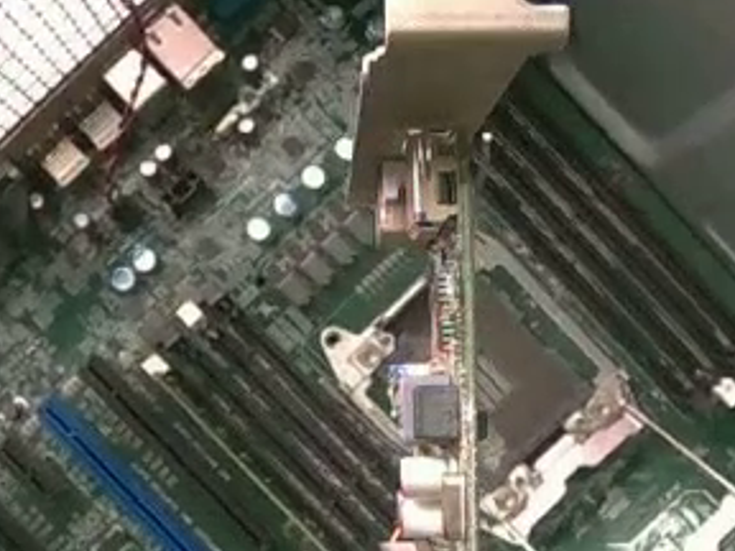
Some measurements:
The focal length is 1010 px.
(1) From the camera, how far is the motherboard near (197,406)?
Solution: ~0.334 m.
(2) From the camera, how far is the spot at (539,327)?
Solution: ~0.355 m.
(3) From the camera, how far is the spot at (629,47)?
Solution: ~0.306 m.
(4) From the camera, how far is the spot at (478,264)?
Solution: ~0.353 m.
